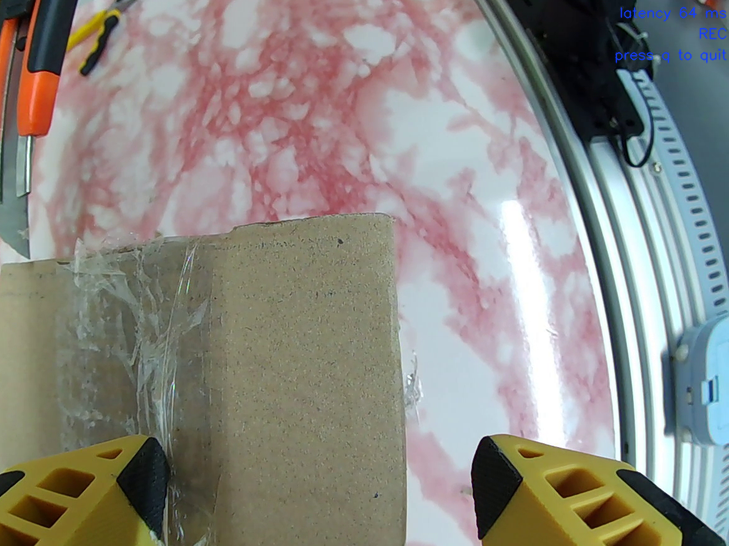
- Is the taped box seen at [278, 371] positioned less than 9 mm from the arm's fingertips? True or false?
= false
